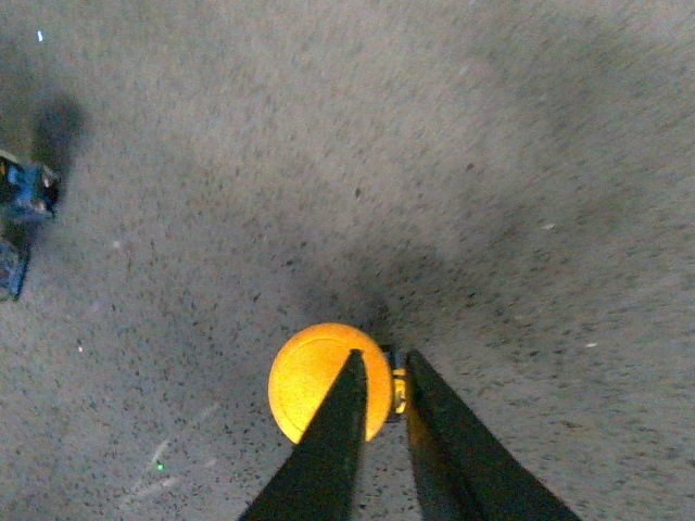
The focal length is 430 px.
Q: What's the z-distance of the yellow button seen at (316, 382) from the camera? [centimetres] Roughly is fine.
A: 13 cm
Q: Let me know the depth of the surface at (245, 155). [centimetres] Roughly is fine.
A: 25 cm
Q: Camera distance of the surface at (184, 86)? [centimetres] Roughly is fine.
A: 27 cm
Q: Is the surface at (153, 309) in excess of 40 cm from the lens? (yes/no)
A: no
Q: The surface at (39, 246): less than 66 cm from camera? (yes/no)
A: yes
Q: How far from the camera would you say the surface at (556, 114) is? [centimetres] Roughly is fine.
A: 22 cm
